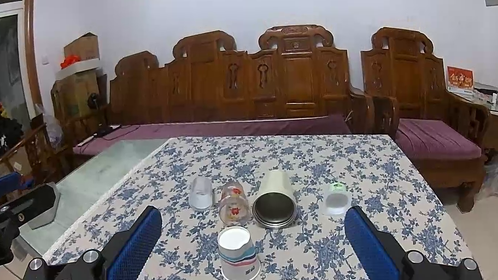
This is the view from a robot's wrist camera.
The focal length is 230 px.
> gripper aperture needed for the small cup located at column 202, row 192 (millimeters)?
About 57 mm, judging by the image.
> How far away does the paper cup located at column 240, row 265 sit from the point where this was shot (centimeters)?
Somewhere near 32.7 cm.
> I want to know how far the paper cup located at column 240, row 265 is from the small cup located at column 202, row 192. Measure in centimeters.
It's about 24.9 cm.
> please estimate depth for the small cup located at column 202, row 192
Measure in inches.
That's 21.3 in.
